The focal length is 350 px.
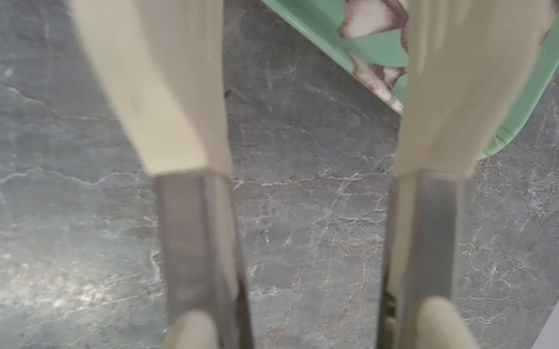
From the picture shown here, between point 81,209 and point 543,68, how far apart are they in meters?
0.249

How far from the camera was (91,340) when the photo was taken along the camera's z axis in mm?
162

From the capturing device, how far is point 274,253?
18.4 centimetres

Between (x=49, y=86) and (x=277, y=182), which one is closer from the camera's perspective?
(x=49, y=86)

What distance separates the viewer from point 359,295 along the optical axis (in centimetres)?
21.4

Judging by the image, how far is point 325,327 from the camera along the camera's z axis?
21.1 centimetres

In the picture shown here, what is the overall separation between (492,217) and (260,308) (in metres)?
0.180

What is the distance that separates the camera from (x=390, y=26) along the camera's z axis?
0.170 m

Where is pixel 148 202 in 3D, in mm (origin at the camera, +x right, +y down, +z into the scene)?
(-54, 12, 156)

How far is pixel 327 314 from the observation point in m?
0.209

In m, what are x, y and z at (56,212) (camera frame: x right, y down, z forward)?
(-0.084, 0.015, 0.146)

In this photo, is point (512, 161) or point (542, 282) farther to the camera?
point (542, 282)

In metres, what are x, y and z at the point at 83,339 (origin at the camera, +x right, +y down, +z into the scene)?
(-0.086, 0.069, 0.161)

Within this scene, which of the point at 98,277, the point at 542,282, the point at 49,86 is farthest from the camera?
the point at 542,282

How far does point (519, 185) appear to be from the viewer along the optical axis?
244 mm

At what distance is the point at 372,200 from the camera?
19.8cm

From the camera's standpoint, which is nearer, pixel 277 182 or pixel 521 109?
pixel 277 182

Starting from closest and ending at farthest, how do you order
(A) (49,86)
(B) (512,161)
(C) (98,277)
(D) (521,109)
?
(A) (49,86), (C) (98,277), (D) (521,109), (B) (512,161)

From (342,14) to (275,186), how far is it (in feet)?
0.258

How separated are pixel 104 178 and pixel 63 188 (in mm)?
14

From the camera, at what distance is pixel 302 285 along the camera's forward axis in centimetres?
19.6

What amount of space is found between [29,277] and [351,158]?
0.491ft

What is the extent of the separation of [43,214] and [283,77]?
0.108 m
